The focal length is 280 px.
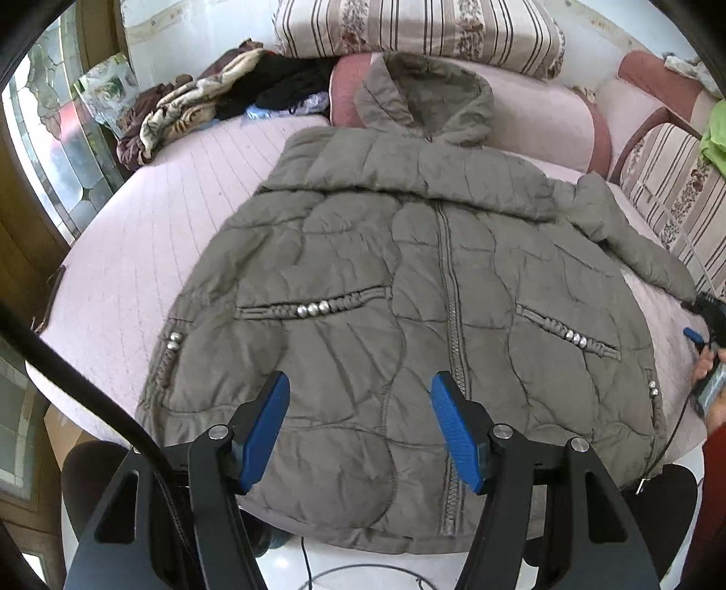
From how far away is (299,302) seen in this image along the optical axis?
0.799 ft

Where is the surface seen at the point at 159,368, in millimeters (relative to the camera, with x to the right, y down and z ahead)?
(-185, 59, 202)

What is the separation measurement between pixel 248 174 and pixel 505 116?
628mm

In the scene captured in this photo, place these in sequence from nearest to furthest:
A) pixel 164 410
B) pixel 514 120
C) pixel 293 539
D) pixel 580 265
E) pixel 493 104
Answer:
pixel 293 539, pixel 164 410, pixel 580 265, pixel 493 104, pixel 514 120

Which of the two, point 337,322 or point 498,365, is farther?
point 337,322

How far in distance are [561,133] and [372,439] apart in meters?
0.840

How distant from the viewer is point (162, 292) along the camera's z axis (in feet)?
0.956

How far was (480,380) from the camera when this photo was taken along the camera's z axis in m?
0.193

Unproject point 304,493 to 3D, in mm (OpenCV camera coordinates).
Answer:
(-37, 126, 151)

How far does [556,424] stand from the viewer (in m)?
0.163

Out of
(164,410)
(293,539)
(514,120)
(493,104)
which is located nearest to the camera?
(293,539)

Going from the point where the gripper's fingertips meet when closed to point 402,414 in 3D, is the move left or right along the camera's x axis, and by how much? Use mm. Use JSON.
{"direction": "right", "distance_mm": 29}

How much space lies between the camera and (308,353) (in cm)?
21.7

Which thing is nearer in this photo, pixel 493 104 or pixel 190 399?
pixel 190 399

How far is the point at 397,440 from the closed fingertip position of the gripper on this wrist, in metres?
0.073

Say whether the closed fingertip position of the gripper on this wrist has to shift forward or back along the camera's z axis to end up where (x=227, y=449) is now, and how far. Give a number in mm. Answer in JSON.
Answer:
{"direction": "back", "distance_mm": 64}

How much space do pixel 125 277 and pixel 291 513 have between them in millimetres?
398

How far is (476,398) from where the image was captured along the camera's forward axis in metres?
0.184

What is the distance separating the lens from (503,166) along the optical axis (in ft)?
1.277

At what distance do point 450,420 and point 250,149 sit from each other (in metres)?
0.634

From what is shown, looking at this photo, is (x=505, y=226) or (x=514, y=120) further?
(x=514, y=120)

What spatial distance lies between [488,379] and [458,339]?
4.3 cm

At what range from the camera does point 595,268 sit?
264 mm

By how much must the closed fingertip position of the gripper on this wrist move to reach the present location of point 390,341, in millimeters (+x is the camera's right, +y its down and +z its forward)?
(23, -6, 83)

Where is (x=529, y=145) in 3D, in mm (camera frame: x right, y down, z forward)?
(451, -423, 553)

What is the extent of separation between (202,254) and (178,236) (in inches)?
5.66

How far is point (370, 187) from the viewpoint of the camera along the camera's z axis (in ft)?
1.140
